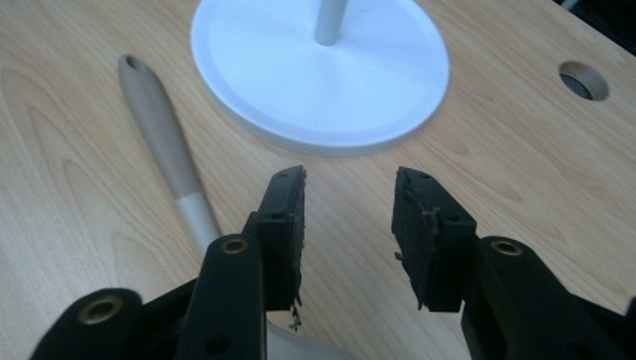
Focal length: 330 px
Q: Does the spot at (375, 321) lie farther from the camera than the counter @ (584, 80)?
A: No
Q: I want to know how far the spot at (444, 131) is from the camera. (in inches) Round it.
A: About 10 inches
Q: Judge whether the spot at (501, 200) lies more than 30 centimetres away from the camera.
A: No
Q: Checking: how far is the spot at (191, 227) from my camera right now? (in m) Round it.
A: About 0.19 metres
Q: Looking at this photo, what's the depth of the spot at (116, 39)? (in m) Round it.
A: About 0.25 metres
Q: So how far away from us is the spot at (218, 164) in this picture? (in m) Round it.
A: About 0.21 metres
